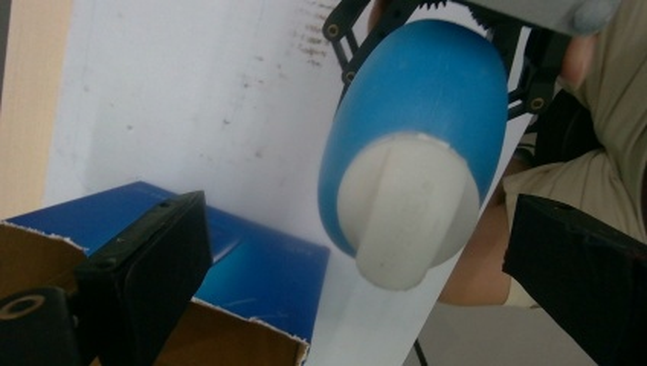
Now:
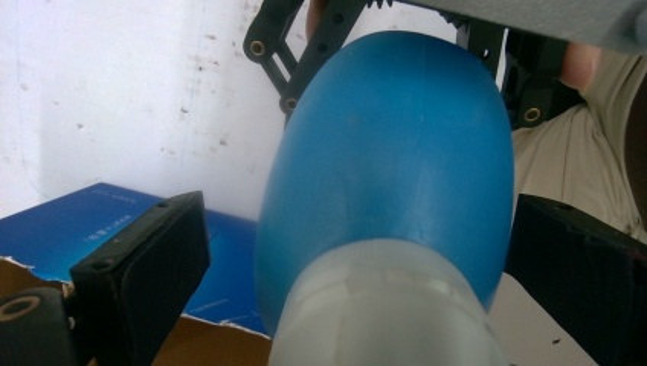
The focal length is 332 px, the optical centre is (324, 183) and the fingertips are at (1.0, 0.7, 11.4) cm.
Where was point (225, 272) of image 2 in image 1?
[252, 274]
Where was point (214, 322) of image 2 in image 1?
[244, 317]
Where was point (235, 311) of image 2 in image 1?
[263, 310]
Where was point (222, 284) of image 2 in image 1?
[250, 284]
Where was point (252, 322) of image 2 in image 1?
[278, 321]
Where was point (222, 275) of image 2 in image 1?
[249, 276]
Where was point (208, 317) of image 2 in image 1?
[239, 313]
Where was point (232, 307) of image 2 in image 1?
[260, 305]
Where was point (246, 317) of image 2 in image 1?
[272, 317]
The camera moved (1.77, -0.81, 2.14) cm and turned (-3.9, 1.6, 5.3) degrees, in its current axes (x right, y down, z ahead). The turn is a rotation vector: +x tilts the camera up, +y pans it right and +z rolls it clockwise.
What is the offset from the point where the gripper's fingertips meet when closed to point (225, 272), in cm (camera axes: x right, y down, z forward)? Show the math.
Match in image 1: (252, 274)
Lens distortion: small
Without the rotation = (252, 274) rotated by (3.9, -1.6, -5.3) degrees = (251, 257)
Parallax in x = 251 - 225 = 26 px
Pixels from centre = 251 - 324 = -73 px
Depth = (focal length · move right - pixels from centre · move ahead) / parallax = (332 · 1.77 - (-73) · 2.14) / 26 = (587.64 - (-156.22)) / 26 = 743.86 / 26 = 28.6 cm
Right of the camera = (x - centre x) · depth / focal length = (225 - 324) · 28.6 / 332 = -8.5 cm
Down from the camera = (y - centre y) · depth / focal length = (272 - 183) · 28.6 / 332 = 7.7 cm
Offset = (right, down, depth) - fingertips = (-8.5, 7.7, 28.6) - (1.0, 0.7, 11.4) = (-9.5, 7.0, 17.2) cm
Between the fingers? no
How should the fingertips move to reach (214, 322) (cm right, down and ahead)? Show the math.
Match in image 1: (244, 317)
Lens distortion: small
Without the rotation = (244, 317) rotated by (3.9, -1.6, -5.3) degrees = (248, 299)
Parallax in x = 248 - 214 = 34 px
Pixels from centre = 248 - 324 = -76 px
Depth = (focal length · move right - pixels from centre · move ahead) / parallax = (332 · 1.77 - (-76) · 2.14) / 34 = (587.64 - (-162.64)) / 34 = 750.28 / 34 = 22.1 cm
Right of the camera = (x - centre x) · depth / focal length = (214 - 324) · 22.1 / 332 = -7.3 cm
Down from the camera = (y - centre y) · depth / focal length = (322 - 183) · 22.1 / 332 = 9.3 cm
Offset = (right, down, depth) - fingertips = (-7.3, 9.3, 22.1) - (1.0, 0.7, 11.4) = (-8.3, 8.6, 10.7) cm
Between the fingers? no
